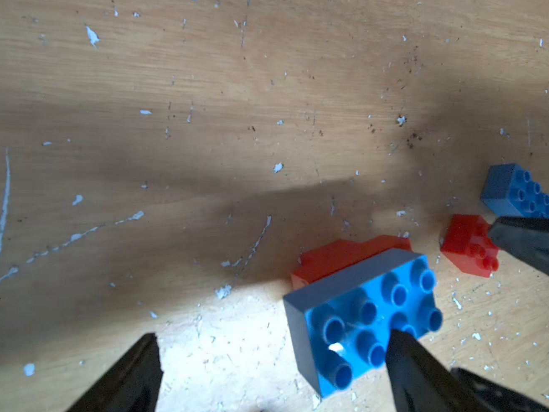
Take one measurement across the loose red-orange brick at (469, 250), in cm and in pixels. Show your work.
Real span ≈ 4.3 cm
Opposite edges: (469, 214), (469, 274)
Span in the image = 274 − 214 = 60 px
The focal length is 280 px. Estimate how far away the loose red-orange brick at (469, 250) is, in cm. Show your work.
Depth = focal length × real span / span in the image = 280 × 4.3 / 60 = 20.1 cm
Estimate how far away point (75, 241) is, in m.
0.125
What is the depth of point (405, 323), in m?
0.120
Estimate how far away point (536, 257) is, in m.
0.129
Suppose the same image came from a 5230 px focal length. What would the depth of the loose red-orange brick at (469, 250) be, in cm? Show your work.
Depth = focal length × real span / span in the image = 5230 × 4.3 / 60 = 374.8 cm
